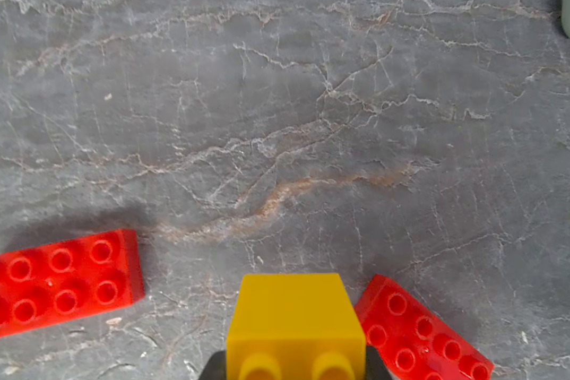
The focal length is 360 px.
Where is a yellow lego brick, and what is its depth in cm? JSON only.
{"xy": [296, 339], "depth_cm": 7.9}
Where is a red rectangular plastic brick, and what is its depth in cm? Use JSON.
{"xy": [45, 286], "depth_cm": 15.1}
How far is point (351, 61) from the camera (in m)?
0.204
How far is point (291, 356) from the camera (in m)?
0.079
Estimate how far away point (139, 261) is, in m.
0.175
